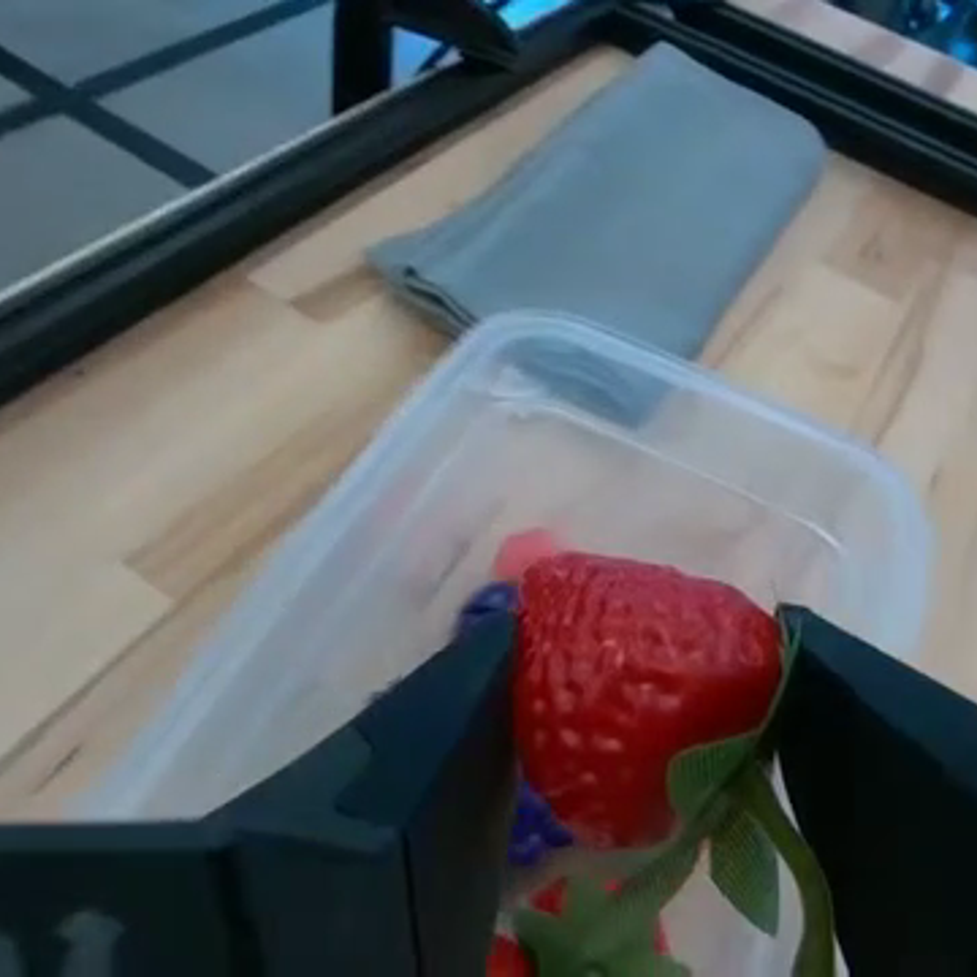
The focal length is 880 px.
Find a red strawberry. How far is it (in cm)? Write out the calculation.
Pixel: (649, 641)
Endpoints: (632, 844), (656, 566)
Size in the image = √((656 - 632)² + (844 - 566)²) = 279 px
Physical size ≈ 2.9 cm
Depth = focal length · physical size / size in the image = 880 · 2.9 / 279 = 9.1 cm
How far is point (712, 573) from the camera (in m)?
0.294
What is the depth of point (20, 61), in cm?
192.6
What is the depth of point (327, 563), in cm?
17.9
